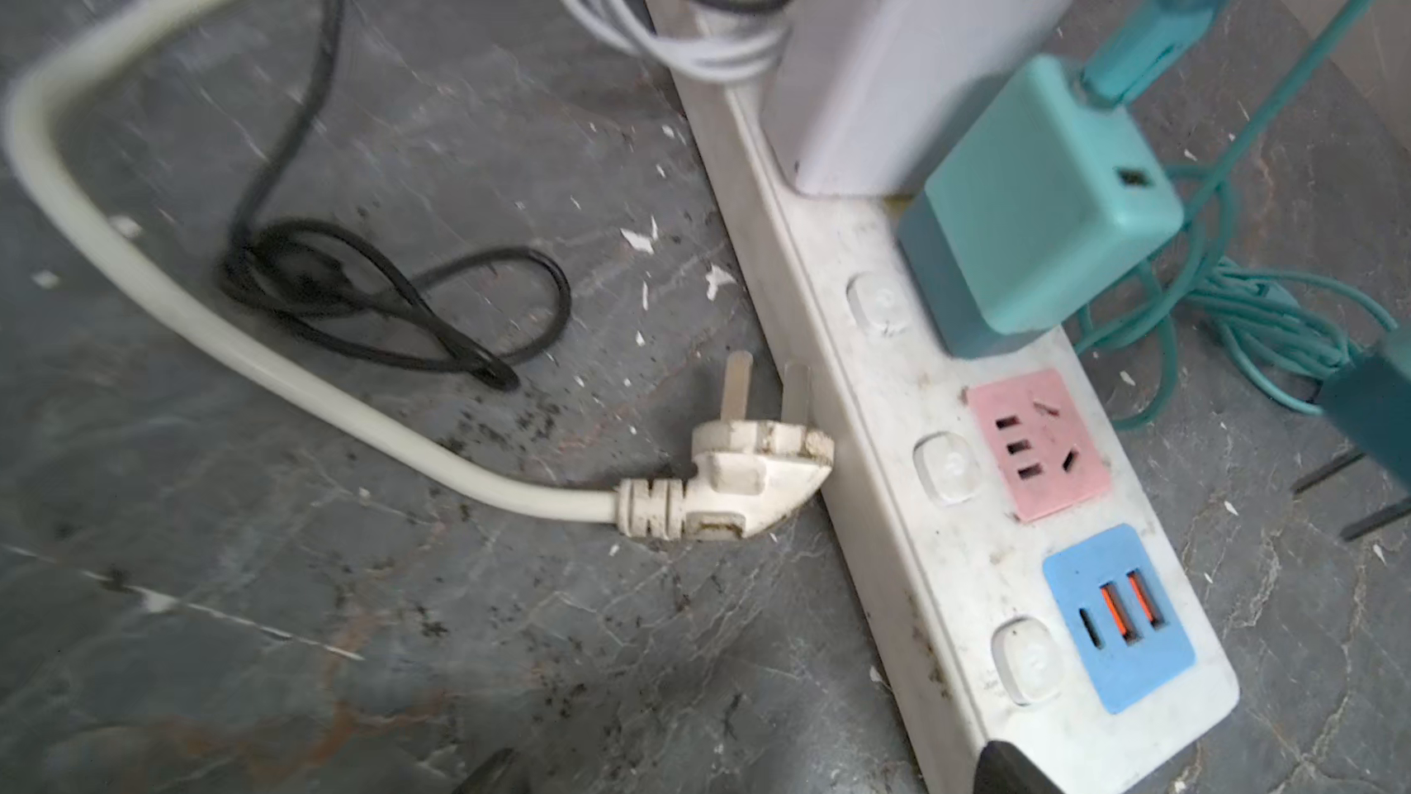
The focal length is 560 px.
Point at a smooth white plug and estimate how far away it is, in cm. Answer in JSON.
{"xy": [764, 463], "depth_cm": 12.1}
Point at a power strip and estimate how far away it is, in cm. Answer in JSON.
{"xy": [1044, 634], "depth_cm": 12.2}
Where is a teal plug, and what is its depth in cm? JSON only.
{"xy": [1049, 201], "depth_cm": 10.9}
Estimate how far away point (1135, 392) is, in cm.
20.7
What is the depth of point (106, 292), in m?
0.116
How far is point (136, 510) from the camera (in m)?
0.106
